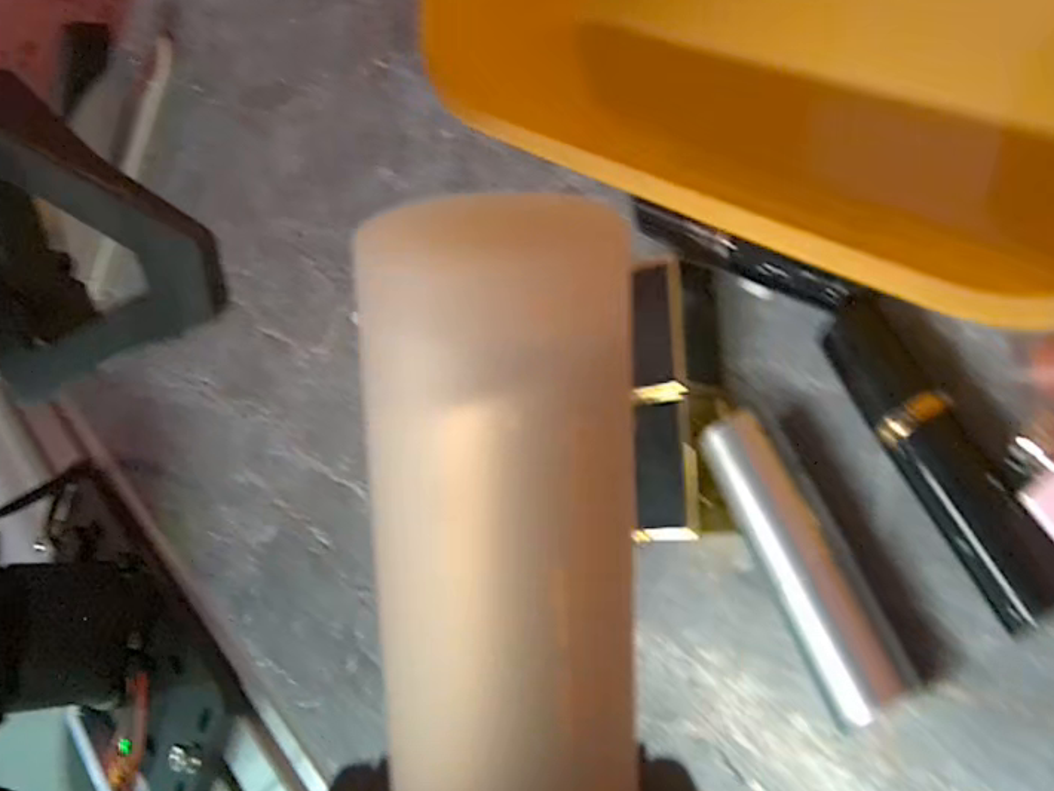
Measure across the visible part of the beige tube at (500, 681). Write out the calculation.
Real span ~ 1.9 cm
Edges: (385, 683), (633, 680)
Apparent span = sqrt((633 - 385)**2 + (683 - 680)**2) = 248 px
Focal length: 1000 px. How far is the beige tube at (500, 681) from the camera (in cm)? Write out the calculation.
Distance = focal length * real span / apparent span = 1000 * 1.9 / 248 = 7.7 cm
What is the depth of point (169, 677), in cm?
46.8
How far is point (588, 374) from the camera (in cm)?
7.2
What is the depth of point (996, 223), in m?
0.245
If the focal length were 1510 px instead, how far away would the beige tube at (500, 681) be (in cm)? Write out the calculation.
Distance = focal length * real span / apparent span = 1510 * 1.9 / 248 = 11.6 cm
